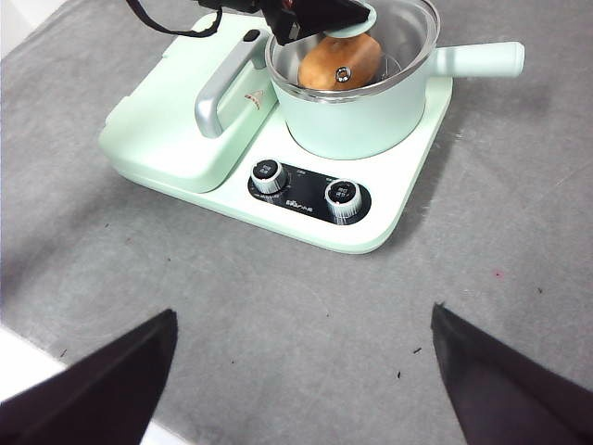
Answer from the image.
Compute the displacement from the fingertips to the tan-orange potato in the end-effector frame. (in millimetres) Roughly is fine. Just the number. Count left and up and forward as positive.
[-33, +69, +310]
